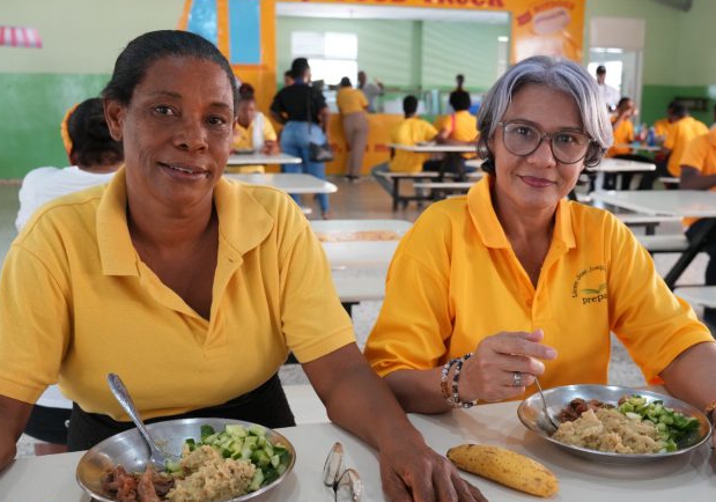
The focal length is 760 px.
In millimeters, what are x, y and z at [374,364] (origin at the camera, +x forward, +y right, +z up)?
(1544, 33, -234)

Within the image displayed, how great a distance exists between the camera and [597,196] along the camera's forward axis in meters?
4.87

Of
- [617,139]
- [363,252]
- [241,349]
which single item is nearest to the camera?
[241,349]

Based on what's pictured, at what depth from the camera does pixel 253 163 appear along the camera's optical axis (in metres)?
6.28

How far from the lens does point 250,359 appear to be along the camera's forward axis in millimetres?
1434

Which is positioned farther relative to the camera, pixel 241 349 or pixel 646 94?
pixel 646 94

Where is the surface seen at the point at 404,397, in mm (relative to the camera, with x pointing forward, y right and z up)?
(1414, 87, -276)

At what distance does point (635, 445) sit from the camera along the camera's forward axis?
45.9 inches

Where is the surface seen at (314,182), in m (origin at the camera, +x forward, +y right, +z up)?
(5.21, -0.30, 0.47)

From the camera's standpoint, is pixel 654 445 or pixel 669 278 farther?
pixel 669 278

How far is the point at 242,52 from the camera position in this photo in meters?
11.2

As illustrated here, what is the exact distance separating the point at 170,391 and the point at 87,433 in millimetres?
287

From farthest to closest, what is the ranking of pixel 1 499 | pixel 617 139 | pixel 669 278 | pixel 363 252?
pixel 617 139 > pixel 669 278 > pixel 363 252 > pixel 1 499

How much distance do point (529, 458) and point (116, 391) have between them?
2.15 ft

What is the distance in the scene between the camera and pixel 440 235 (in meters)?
1.64

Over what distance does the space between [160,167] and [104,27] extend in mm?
10517

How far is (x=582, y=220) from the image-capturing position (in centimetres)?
171

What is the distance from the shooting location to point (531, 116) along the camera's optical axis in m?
1.62

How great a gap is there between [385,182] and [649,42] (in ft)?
20.7

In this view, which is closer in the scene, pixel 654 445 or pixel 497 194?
pixel 654 445

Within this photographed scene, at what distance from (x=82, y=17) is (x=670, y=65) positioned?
988cm

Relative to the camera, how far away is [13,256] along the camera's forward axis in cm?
131

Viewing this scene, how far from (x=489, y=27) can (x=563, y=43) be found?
3.43 metres
